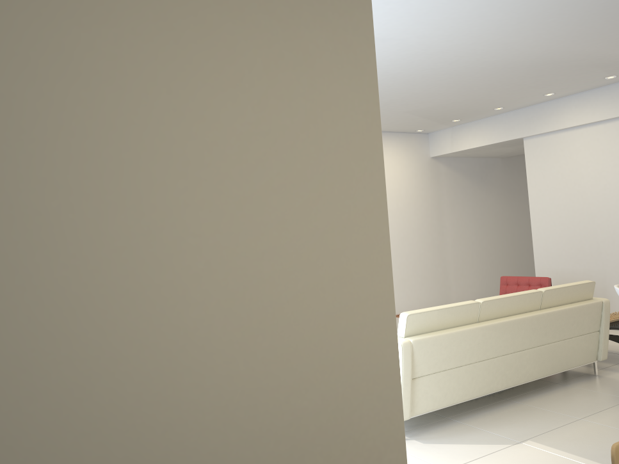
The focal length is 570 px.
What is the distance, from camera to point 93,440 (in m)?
1.56

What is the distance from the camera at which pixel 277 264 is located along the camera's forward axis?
1863 millimetres

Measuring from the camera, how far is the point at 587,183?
25.1 feet

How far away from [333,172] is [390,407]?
2.86ft

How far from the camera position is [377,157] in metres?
2.09

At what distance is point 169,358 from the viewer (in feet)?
5.49

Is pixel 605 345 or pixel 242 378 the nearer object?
pixel 242 378

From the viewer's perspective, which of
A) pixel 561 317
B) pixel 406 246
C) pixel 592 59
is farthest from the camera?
pixel 406 246

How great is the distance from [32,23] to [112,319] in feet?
2.73

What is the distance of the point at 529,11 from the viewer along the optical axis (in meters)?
4.41

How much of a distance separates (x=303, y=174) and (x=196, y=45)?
0.54 meters

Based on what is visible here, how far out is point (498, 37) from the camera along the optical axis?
16.4ft

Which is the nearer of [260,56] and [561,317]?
[260,56]

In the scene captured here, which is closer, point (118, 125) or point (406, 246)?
point (118, 125)

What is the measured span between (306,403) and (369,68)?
122 cm

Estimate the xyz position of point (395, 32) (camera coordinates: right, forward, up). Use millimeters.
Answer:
(723, 4690, 1682)

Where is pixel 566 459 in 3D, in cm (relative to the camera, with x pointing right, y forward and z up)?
(165, 369, -145)

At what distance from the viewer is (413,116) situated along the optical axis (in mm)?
8392

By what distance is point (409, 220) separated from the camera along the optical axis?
9761mm

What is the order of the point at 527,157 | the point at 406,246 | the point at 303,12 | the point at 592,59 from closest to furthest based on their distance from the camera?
the point at 303,12 < the point at 592,59 < the point at 527,157 < the point at 406,246

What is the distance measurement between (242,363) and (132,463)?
0.41 m

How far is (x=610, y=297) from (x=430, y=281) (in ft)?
10.1

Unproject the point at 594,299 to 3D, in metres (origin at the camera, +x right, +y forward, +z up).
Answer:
(2.71, 5.41, -0.64)
